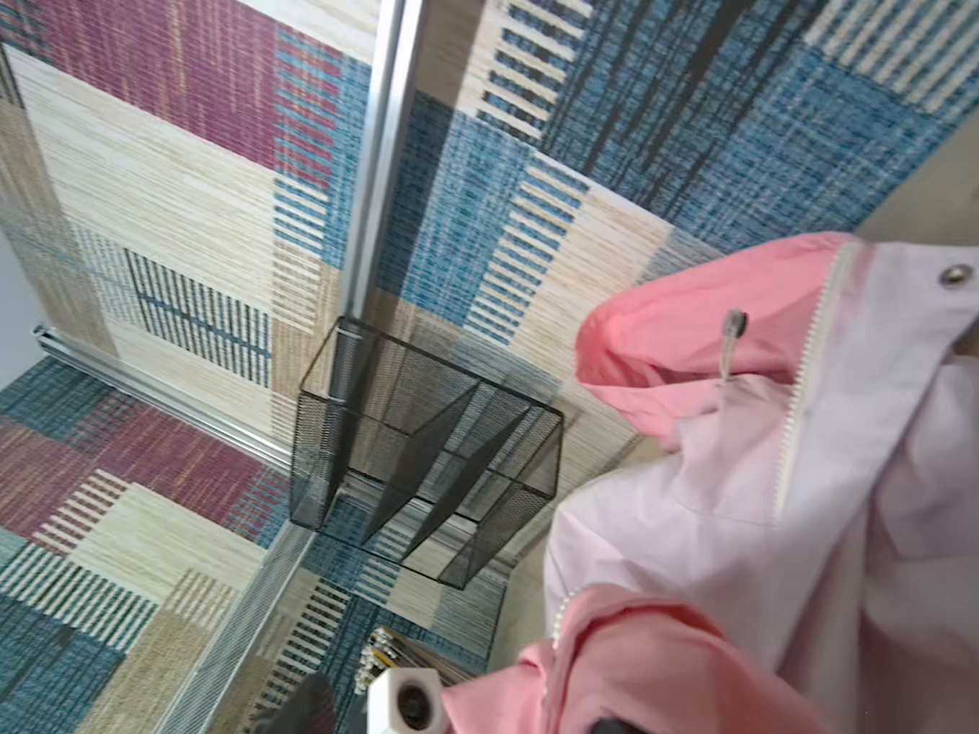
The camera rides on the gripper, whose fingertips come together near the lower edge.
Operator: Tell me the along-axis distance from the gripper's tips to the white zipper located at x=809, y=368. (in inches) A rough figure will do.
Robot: 7 in
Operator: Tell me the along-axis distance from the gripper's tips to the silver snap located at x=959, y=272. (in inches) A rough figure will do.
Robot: 6 in
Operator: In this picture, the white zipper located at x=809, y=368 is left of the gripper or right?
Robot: Right
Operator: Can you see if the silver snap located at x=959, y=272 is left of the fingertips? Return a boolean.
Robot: False
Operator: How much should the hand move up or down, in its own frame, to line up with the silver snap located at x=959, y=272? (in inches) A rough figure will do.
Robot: 2 in up
